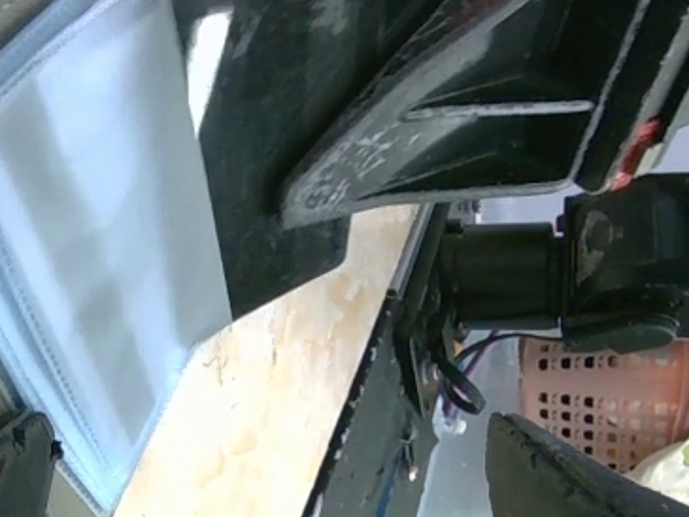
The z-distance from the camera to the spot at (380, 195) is 7.7 inches.
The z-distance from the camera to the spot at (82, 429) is 5.8 inches.
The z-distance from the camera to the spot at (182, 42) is 5.8 inches.
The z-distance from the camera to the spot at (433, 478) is 18.5 inches.
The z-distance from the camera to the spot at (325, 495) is 12.2 inches.
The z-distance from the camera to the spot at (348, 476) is 13.2 inches.
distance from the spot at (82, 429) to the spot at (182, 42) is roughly 2.9 inches
